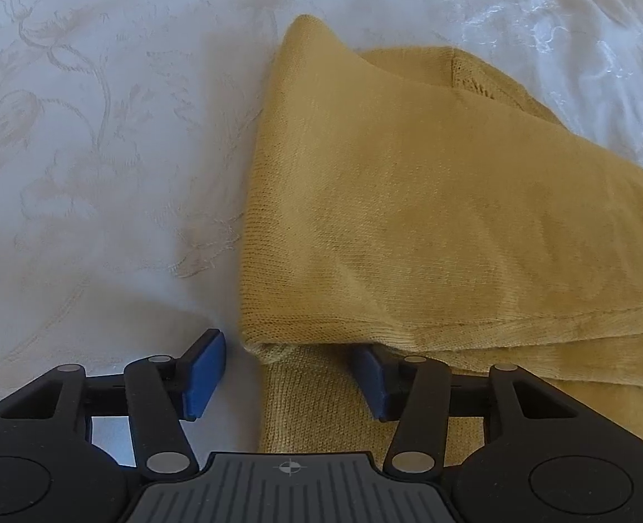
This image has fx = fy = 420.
Need depth of point (421, 148) from the camera. Give it in cm. A rough figure will do. ~16 cm
What's the z-distance of point (133, 300) from the camera (cm)? A rough figure will do. ~14 cm
Of point (534, 59) and point (78, 312), which has the smaller depth? Point (78, 312)
Estimate the distance that separates point (421, 148) and point (534, 59). Give it in cm. A rough figure will do. ~15 cm
Along the viewing direction, how far away is point (206, 363) (cm)? A rough figure will do. ~11 cm
between point (96, 439) and point (636, 200) which is further from camera Point (636, 200)
How far is point (636, 200) away from point (133, 300) (cm)? A rough figure will do. ~26 cm
